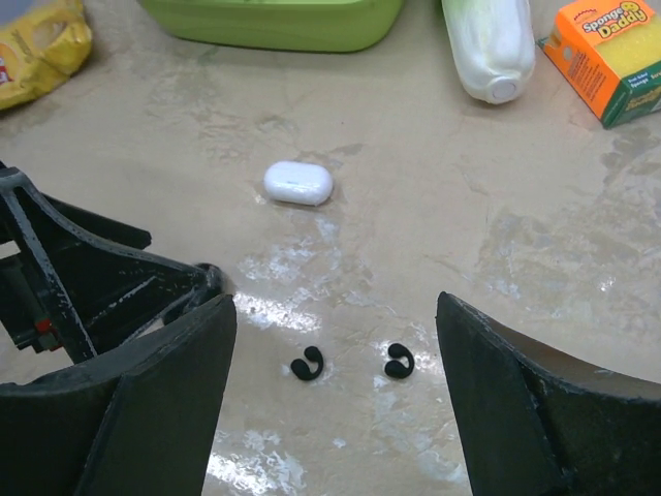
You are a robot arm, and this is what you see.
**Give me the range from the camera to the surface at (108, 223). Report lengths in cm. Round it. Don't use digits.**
Twenty-nine centimetres.

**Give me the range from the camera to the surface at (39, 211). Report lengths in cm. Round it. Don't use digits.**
Seventeen centimetres.

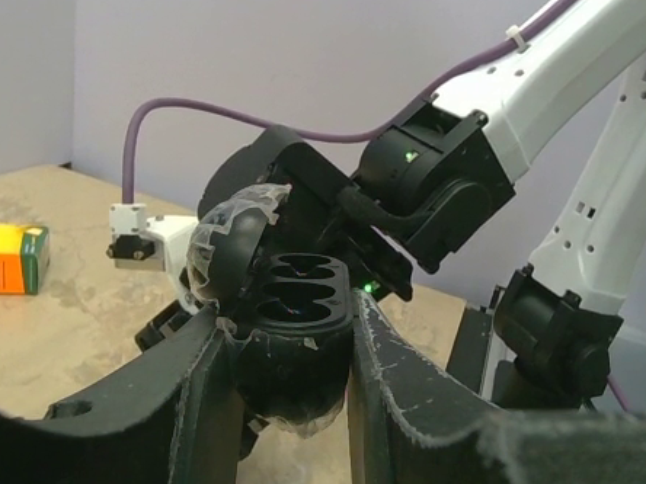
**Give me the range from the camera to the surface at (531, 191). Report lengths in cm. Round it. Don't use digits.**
Seventy-two centimetres.

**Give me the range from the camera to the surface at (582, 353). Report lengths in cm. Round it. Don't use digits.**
Forty-three centimetres.

